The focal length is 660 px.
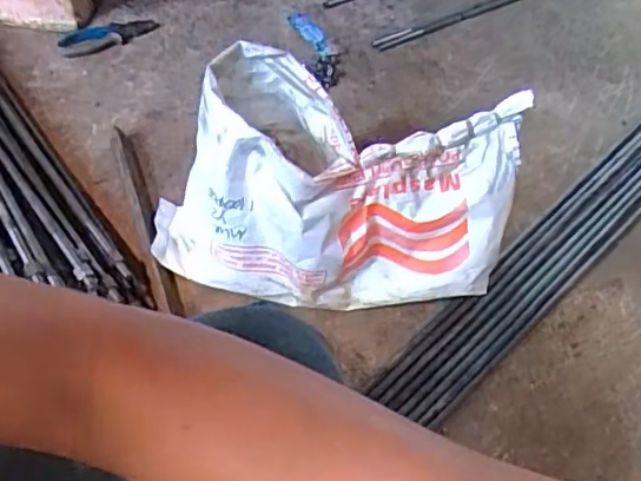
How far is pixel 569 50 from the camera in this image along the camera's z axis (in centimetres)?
131.4

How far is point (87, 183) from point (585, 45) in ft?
3.263

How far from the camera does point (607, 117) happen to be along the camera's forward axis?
120.1 centimetres

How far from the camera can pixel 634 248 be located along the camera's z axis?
101.7cm

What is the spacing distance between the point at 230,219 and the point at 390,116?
493 millimetres

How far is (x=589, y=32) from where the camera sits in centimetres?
135.9

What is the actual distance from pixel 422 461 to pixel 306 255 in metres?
0.540

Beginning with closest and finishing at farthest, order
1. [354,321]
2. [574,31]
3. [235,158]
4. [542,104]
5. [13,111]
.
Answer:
[235,158] → [354,321] → [13,111] → [542,104] → [574,31]

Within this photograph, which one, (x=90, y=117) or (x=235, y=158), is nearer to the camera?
(x=235, y=158)

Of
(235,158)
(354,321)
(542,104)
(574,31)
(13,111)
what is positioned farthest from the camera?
(574,31)

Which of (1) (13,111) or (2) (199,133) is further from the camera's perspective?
(1) (13,111)

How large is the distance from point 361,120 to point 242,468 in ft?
3.161

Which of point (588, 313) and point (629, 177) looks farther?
point (629, 177)

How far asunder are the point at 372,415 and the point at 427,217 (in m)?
0.564

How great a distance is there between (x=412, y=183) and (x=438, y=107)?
430 mm

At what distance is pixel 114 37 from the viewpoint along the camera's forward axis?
3.964 feet

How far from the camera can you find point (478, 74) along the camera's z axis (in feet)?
4.091

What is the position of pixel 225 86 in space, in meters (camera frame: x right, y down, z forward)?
(-0.120, -0.195, 0.836)

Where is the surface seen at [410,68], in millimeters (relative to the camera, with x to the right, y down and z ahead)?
(169, -321, 1239)

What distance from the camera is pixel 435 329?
90.1cm

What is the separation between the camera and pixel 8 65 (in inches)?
45.98

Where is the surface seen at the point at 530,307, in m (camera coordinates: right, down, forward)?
(0.297, 0.094, 0.934)

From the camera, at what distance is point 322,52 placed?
1233mm
